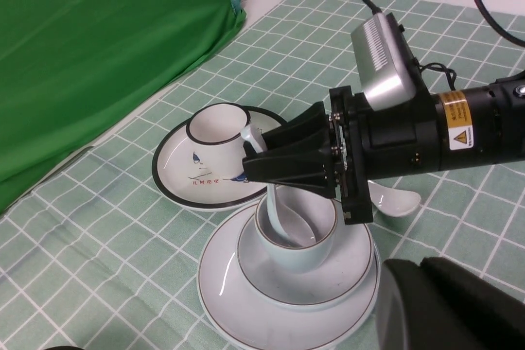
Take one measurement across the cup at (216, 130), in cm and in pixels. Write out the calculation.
Physical span ≈ 8.3 cm
Edges: (211, 171), (221, 103)
Apparent span = √((221 - 211)² + (171 - 103)²) = 69 px
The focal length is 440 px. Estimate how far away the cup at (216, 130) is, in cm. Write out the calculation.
Distance = focal length · physical span / apparent span = 440 · 8.3 / 69 = 52.9 cm
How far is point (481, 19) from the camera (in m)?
0.705
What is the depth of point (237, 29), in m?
0.820
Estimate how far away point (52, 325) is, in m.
0.458
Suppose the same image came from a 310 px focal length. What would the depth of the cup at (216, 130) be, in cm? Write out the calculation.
Distance = focal length · physical span / apparent span = 310 · 8.3 / 69 = 37.3 cm
